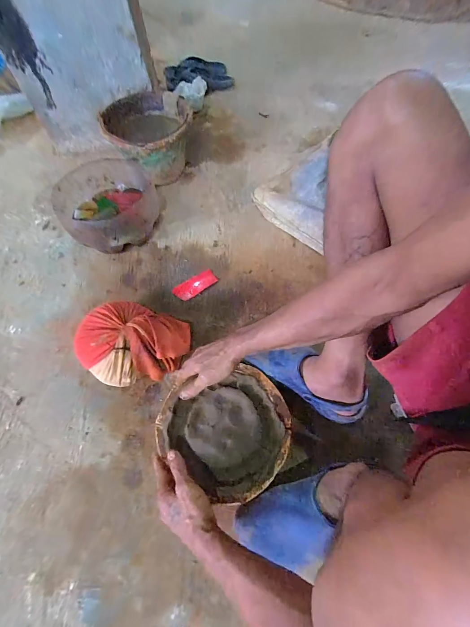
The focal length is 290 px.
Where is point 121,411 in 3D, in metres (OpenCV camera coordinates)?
(-0.224, 0.194, 0.574)

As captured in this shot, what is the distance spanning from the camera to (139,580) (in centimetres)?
45.3

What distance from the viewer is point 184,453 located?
0.493 metres

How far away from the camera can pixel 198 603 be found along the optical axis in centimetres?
44.2

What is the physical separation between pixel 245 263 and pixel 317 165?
0.411 metres

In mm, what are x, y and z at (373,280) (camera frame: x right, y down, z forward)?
(156, -37, 328)

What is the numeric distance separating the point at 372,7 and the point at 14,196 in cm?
182.0

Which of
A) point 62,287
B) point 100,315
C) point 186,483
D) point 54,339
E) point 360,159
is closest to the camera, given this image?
point 360,159

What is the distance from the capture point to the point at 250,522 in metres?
0.441

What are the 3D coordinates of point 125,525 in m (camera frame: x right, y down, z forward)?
(-0.182, 0.354, 0.486)

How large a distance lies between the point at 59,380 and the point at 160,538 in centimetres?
36.0

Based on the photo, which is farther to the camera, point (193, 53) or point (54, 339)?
point (193, 53)

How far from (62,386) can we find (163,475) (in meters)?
0.301

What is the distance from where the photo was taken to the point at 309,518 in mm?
428

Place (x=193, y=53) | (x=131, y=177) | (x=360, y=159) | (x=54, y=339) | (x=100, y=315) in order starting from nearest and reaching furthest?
1. (x=360, y=159)
2. (x=100, y=315)
3. (x=54, y=339)
4. (x=131, y=177)
5. (x=193, y=53)

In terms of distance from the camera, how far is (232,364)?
46.9cm

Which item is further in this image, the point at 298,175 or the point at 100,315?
the point at 298,175

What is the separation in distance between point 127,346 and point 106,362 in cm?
5.1

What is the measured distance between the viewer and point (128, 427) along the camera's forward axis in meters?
0.558

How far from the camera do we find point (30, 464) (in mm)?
527

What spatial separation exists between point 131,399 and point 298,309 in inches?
15.44

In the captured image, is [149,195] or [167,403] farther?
[149,195]

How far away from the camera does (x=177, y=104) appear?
843mm
